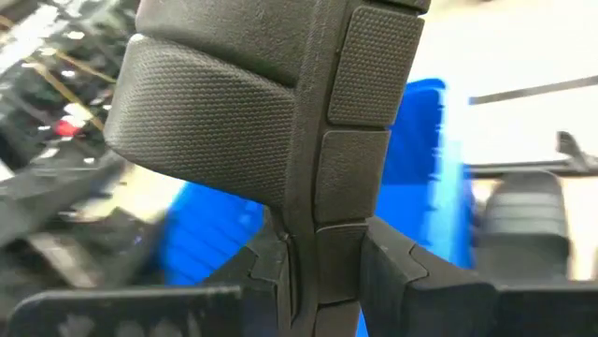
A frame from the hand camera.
**Question:** Estimate the true distance between the surface at (257, 184) and the textured black sole at (271, 103). I need it in cm. Round it.
**Answer:** 2

**Question:** How far off is the textured black sole at (271, 103) from whoever took this picture? I need it in cm. Round it.
**Answer:** 7

**Question:** Of the surface at (73, 267) and the surface at (490, 220), which has the smaller depth?
**Answer:** surface at (73, 267)

**Question:** What's the depth of the surface at (257, 184) in this frame? I need it in cm. Round it.
**Answer:** 8

